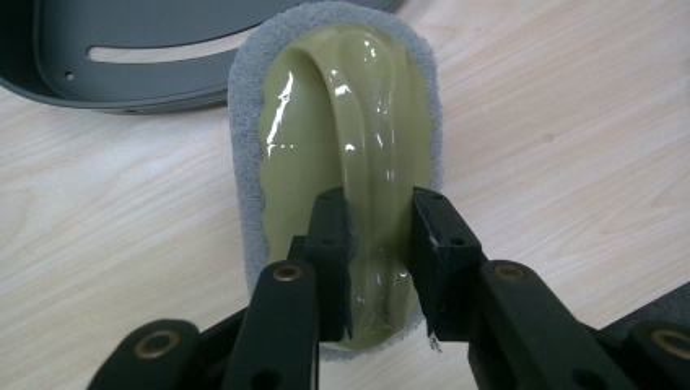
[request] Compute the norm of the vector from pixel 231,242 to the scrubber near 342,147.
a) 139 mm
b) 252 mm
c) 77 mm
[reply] a)
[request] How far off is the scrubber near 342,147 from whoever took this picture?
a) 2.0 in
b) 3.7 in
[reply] b)
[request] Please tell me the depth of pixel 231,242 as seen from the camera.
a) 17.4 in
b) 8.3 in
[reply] b)
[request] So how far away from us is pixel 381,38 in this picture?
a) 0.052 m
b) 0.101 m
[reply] b)
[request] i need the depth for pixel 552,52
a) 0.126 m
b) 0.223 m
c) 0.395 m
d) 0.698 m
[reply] b)
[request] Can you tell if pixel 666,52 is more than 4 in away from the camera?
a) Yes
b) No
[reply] a)
